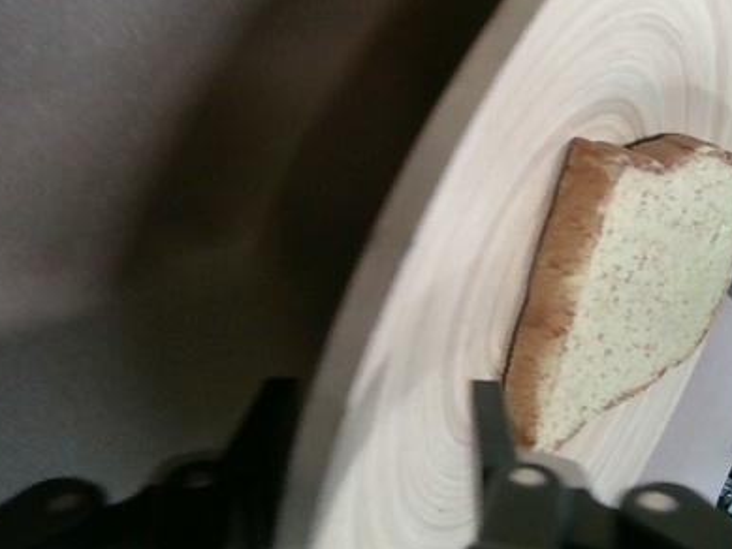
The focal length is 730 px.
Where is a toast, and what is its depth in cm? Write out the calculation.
Position in the image: (642, 279)
Edge pixels: (581, 432), (674, 134)
Size in pixels = √((674 - 581)² + (432 - 134)²) = 312 px
Real size ≈ 11.7 cm
Distance = focal length × real size / size in pixels = 730 × 11.7 / 312 = 27.4 cm
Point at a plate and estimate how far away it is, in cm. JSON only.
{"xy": [650, 34], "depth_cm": 22.2}
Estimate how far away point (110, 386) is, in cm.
14.1
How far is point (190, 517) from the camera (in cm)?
10.6
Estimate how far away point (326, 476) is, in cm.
12.0
